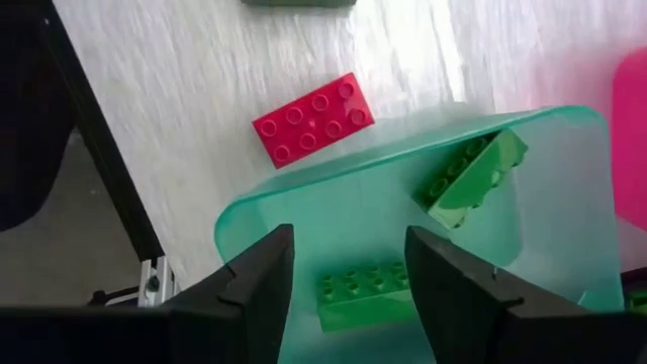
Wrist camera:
How far do the fingertips need to slide left or right to match up with the green block at (365, 298)?
-> 0.6 inches right.
Determine the left-right offset of the red block at (313, 121) from the fingertips.
-> 0.6 inches left.
how far forward must the claw go to be level with the teal tray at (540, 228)
A. 1.9 inches B. 3.7 inches C. 1.0 inches
-> B. 3.7 inches
How far must the jaws travel forward to reach the level of the green block at (365, 298)?
A. 3.9 inches B. 5.7 inches C. 2.6 inches D. 1.8 inches
-> C. 2.6 inches
